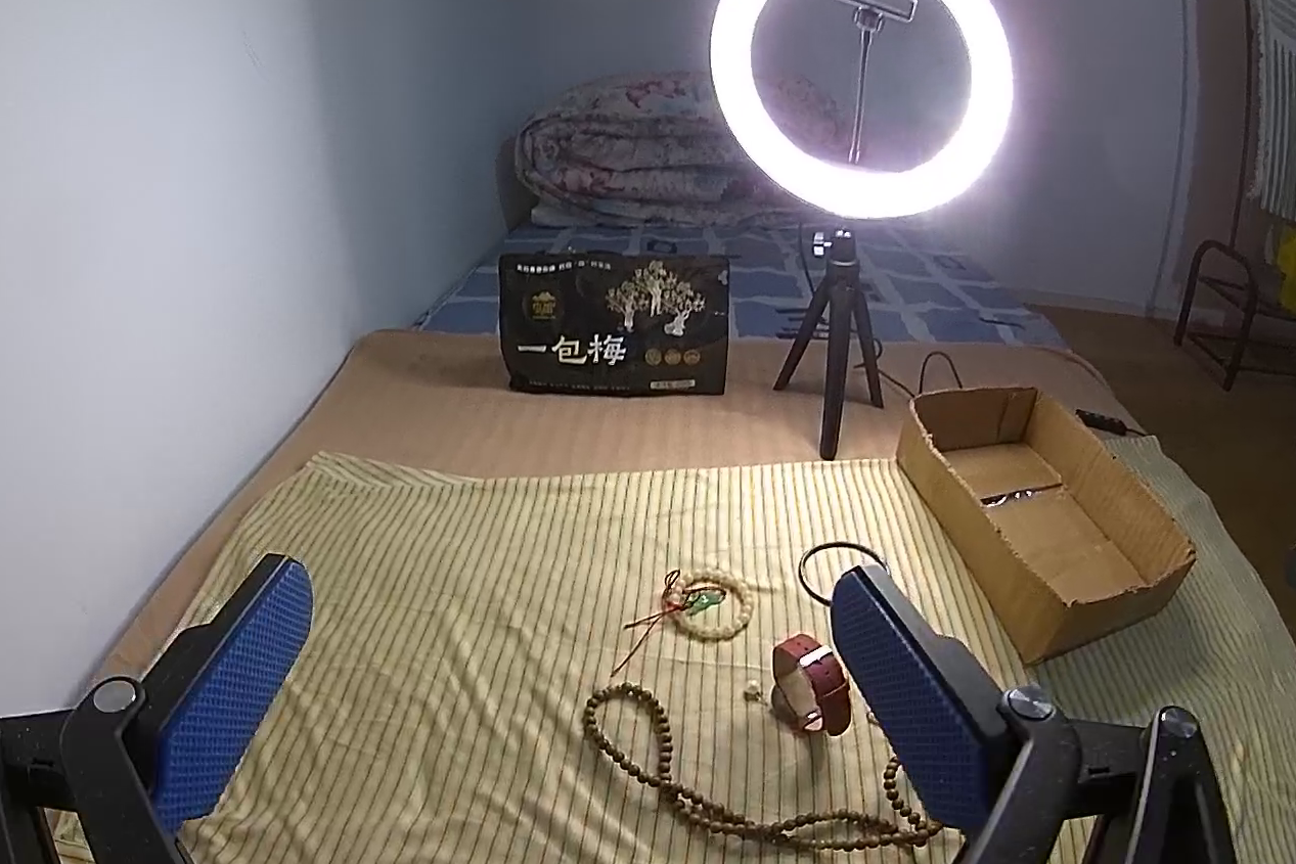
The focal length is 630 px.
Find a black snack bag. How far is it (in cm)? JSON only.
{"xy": [615, 324], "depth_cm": 64.1}
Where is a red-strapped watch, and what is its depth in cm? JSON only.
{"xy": [811, 683], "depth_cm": 28.4}
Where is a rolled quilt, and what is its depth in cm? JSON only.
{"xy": [624, 151], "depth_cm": 124.6}
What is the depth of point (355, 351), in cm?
77.2
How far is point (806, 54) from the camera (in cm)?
146.2
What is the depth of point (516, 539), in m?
0.476
